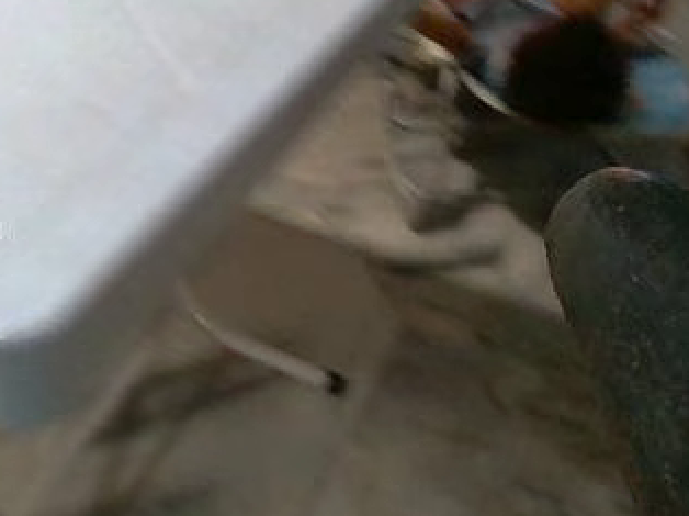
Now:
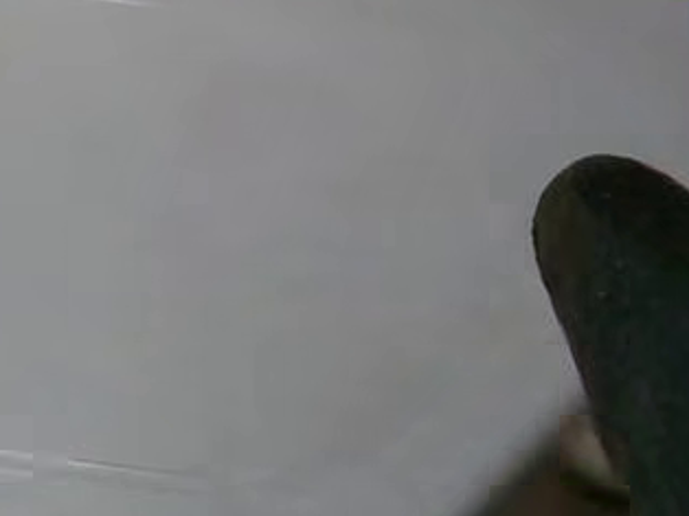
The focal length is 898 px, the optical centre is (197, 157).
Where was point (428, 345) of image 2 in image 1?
[270, 15]
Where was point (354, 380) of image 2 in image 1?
[232, 35]
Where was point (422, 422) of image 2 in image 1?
[278, 45]
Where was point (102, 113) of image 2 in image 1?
out of view
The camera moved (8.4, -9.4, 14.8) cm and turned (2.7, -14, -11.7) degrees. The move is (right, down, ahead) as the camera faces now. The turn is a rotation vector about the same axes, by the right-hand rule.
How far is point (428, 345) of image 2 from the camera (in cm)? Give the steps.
Same point in image 1: (270, 15)
Lens distortion: small
With the camera's turn undone = (270, 15) rotated by (-2.7, 14, 11.7) degrees = (522, 93)
Shift in y = 93 - 345 = -252 px
Pixels from centre = 93 - 157 = -64 px
Depth = (focal length × move down - pixels from centre × move ahead) / shift = (898 × (-9.4) - (-64) × 14.8) / (-252) = (-8441.2 - (-947.2)) / (-252) = -7494 / (-252) = 29.7 cm
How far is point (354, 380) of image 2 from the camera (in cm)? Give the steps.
Same point in image 1: (232, 35)
Lens distortion: small
With the camera's turn undone = (232, 35) rotated by (-2.7, 14, 11.7) degrees = (477, 106)
Shift in y = 106 - 380 = -274 px
Pixels from centre = 106 - 157 = -51 px
Depth = (focal length × move down - pixels from centre × move ahead) / shift = (898 × (-9.4) - (-51) × 14.8) / (-274) = (-8441.2 - (-754.8)) / (-274) = -7686.4 / (-274) = 28.1 cm
